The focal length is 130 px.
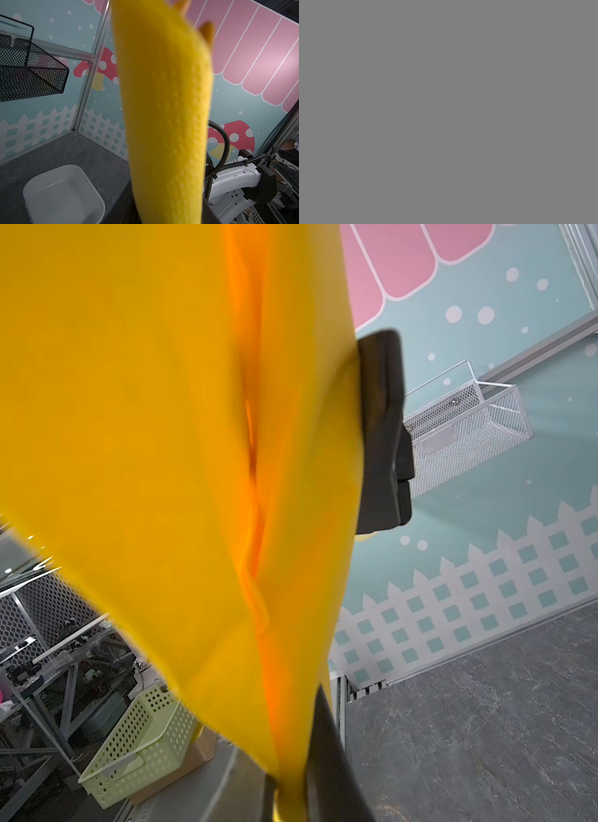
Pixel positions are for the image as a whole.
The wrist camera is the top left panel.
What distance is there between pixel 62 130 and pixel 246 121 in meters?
1.011

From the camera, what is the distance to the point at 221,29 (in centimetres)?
53.4

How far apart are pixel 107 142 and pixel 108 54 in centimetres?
49.6

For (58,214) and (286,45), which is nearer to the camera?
(58,214)

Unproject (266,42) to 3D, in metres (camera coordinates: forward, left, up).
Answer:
(0.500, -0.523, 0.293)

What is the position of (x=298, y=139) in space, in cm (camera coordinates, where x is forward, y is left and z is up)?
(53.7, -71.6, -12.5)

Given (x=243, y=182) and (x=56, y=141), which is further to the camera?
(x=56, y=141)

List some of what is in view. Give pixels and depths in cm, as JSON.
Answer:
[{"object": "white tub", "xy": [63, 191], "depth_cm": 50.7}]

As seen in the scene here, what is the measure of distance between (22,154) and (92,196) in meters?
0.364

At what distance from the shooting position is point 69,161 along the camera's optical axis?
62.6 cm

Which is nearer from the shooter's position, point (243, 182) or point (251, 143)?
point (243, 182)

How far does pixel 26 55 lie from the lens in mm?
426

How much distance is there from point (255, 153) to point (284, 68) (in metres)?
0.415

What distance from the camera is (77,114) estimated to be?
0.814 metres

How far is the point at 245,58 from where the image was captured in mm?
536

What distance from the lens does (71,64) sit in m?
0.623

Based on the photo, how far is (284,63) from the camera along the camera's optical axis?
50.2 cm

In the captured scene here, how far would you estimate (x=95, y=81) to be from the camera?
760mm
